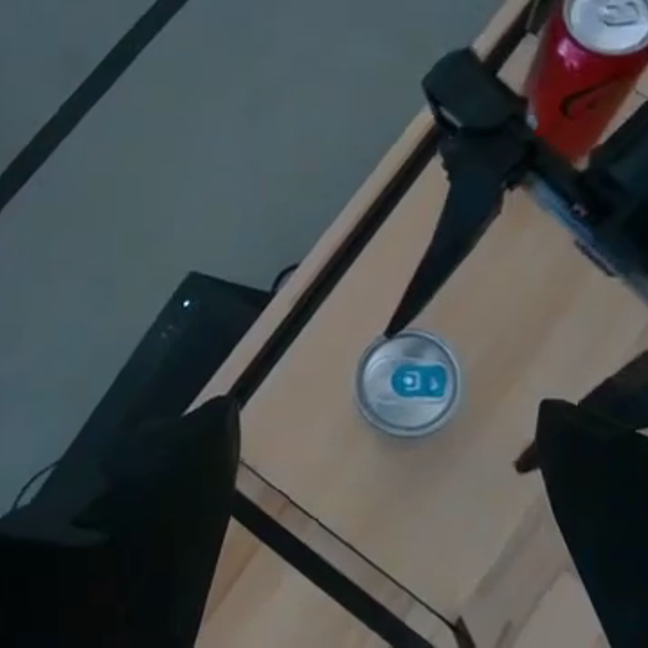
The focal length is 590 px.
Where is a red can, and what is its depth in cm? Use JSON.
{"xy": [602, 36], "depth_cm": 32.5}
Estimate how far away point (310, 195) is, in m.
1.408
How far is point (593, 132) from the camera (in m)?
0.396
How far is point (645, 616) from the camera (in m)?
0.078
